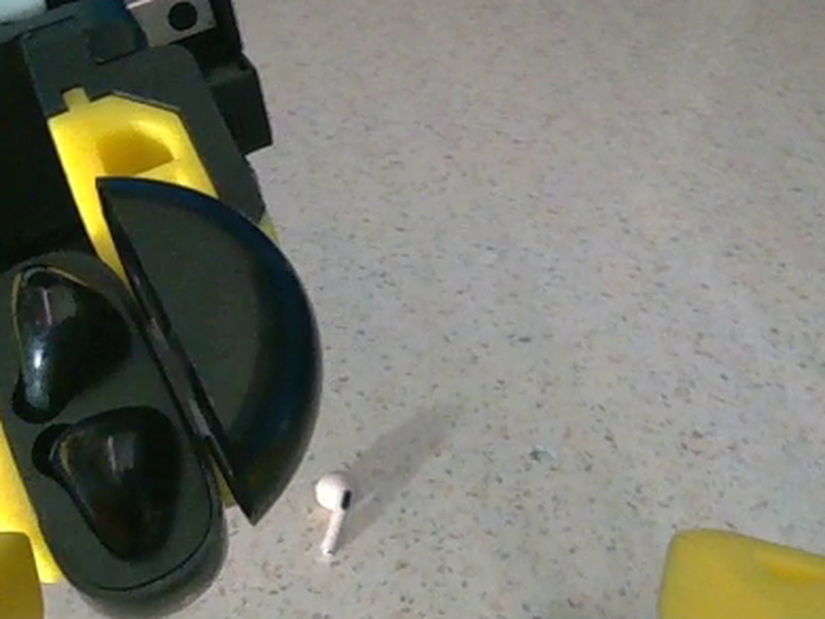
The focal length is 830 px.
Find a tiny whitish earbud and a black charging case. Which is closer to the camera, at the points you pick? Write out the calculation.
Tiny whitish earbud: at (338, 505), depth ~ 31.7 cm
Black charging case: at (111, 469), depth ~ 9.3 cm
Compare the depths: 9.3 < 31.7
Answer: black charging case
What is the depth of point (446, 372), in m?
0.381
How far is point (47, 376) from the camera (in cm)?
10.0
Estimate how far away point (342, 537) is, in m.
0.321
